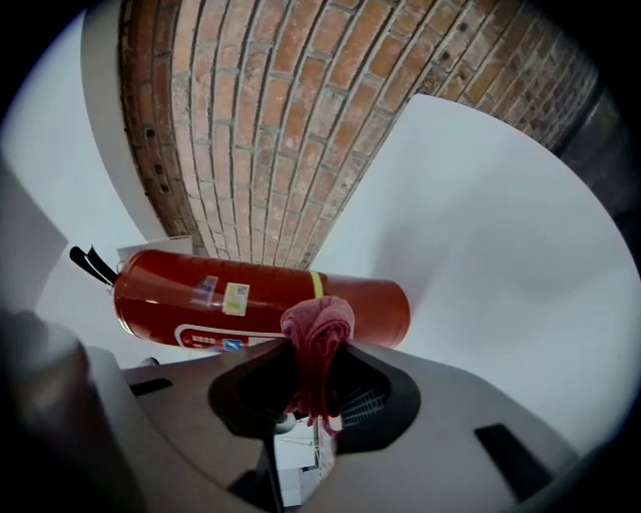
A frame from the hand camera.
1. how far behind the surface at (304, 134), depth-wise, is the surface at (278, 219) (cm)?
23.8 cm
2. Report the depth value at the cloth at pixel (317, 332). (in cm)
9.0 cm
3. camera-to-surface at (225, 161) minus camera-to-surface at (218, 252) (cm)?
-36.0 cm
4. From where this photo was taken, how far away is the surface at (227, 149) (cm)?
30.7 cm
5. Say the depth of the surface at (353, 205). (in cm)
43.5 cm
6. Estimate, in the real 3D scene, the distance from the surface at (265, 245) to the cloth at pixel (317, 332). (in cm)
62.9 cm
